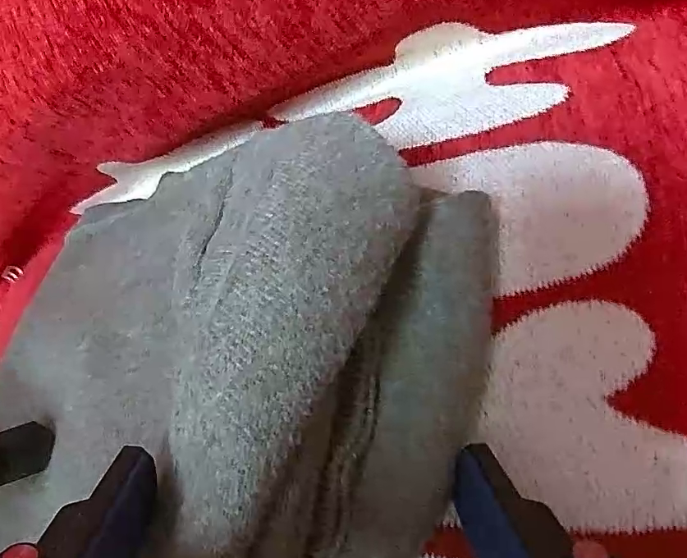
Operator: is the camera less than 0.069 meters away from the point at (263, 461)
Yes or no?
Robot: No.
Operator: Depth reading at the point at (167, 52)? Tell me briefly.
Robot: Somewhere near 0.190 meters.
Operator: Hey, which is nearer the camera, the point at (151, 112) or the point at (684, 369)? Tell me briefly.
Robot: Pretty sure it's the point at (684, 369).
Operator: Between the point at (167, 52) and the point at (532, 433), what's the distance? Tell me briefly.
Robot: The distance is about 0.195 meters.
Operator: If I'm looking through this camera, how far away is the point at (442, 538)? Tell me briefly.
Robot: Maybe 0.112 meters.
Operator: Along the viewing direction, how far away is the point at (532, 433)? Tell me briefly.
Robot: It's about 0.116 meters away.
